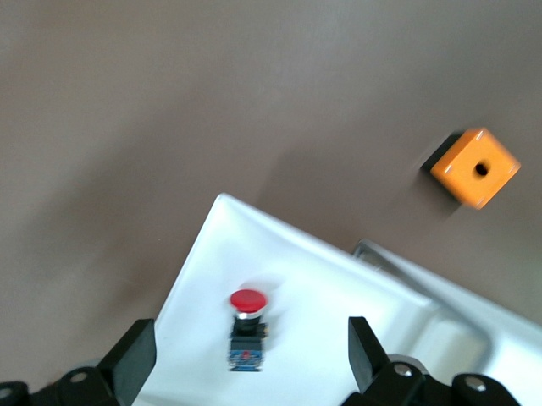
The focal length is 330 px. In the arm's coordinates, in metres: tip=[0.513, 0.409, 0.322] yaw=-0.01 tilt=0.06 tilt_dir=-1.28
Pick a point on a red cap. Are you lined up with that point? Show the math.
Red cap: at (249, 300)
Spot straight below the gripper: (257, 231)
Gap right in the picture ≈ -0.009 m
Gap up in the picture ≈ -0.068 m
Picture right, in the arm's axes = (cos(yaw), sin(yaw)) = (cos(-0.01), sin(-0.01)) = (1.000, -0.010)
Picture up, in the arm's axes = (-sin(yaw), cos(yaw)) = (0.010, 1.000)
Move = gap right × picture right + gap up × picture up = -0.009 × (1.000, -0.010) + (-0.068) × (0.010, 1.000) = (-0.010, -0.068) m
New position = tip + move = (0.513, 0.409) + (-0.010, -0.068) = (0.503, 0.341) m
Distance to move = √((-0.010)² + (-0.068)²) = 0.069 m
Lined up (within 0.02 m)? 0.069 ≥ 0.02, so no
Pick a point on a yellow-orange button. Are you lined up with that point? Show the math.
Yellow-orange button: at (477, 165)
Spot straight below the gripper: (257, 231)
Gap right in the picture ≈ 0.294 m
Gap up in the picture ≈ 0.061 m
Picture right, in the arm's axes = (cos(yaw), sin(yaw)) = (cos(-0.01), sin(-0.01)) = (1.000, -0.010)
Picture up, in the arm's axes = (-sin(yaw), cos(yaw)) = (0.010, 1.000)
Move = gap right × picture right + gap up × picture up = 0.294 × (1.000, -0.010) + 0.061 × (0.010, 1.000) = (0.295, 0.058) m
New position = tip + move = (0.513, 0.409) + (0.295, 0.058) = (0.808, 0.467) m
Distance to move = √(0.295² + 0.058²) = 0.301 m
Lined up (within 0.02 m)? 0.301 ≥ 0.02, so no
